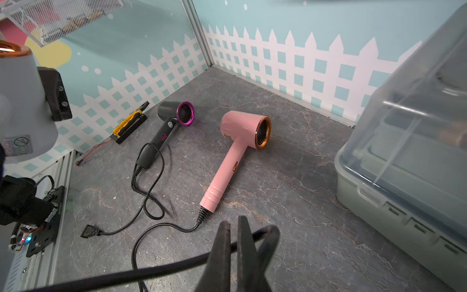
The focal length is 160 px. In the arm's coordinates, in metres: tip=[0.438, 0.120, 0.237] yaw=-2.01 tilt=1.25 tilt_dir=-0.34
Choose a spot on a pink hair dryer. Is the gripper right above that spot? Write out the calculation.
Pink hair dryer: at (240, 141)
Spot straight below the gripper: (269, 283)
Offset right in the image ~ -0.026 m
Offset up in the image ~ 0.236 m
Image right, in the arm's axes = (cos(yaw), sin(yaw)) = (cos(-2.01), sin(-2.01)) = (-0.425, -0.905)
Image up, in the arm's axes = (-sin(yaw), cos(yaw)) = (0.905, -0.425)
Move = offset right * image right + offset up * image up = -0.026 * (-0.425, -0.905) + 0.236 * (0.905, -0.425) = (0.225, -0.077) m
Goal = tip + move = (0.438, 0.120) + (0.225, -0.077) = (0.663, 0.043) m
Length of the move = sqrt(0.225**2 + (-0.077)**2) = 0.238 m
Lined up (within 0.02 m)? 0.238 >= 0.02, so no
